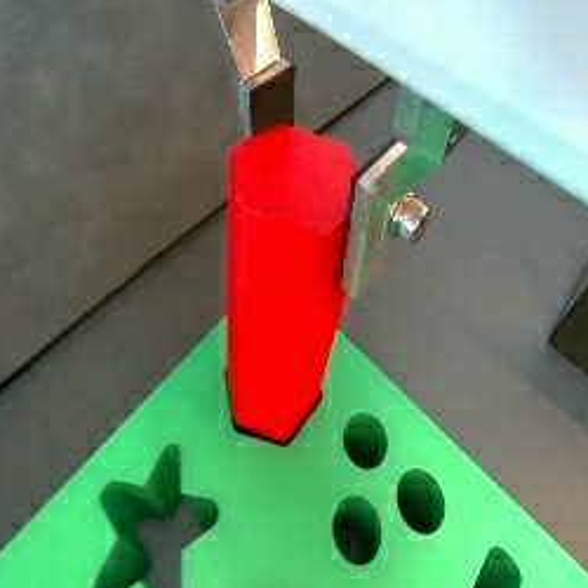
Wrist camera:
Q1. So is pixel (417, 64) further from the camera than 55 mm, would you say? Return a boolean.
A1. true

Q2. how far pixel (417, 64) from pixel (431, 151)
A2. I get 29 mm.

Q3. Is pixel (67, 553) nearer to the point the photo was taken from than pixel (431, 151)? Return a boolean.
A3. false

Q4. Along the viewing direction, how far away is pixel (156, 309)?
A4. Roughly 279 mm from the viewpoint.

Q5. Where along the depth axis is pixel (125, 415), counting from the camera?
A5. Roughly 238 mm from the viewpoint.

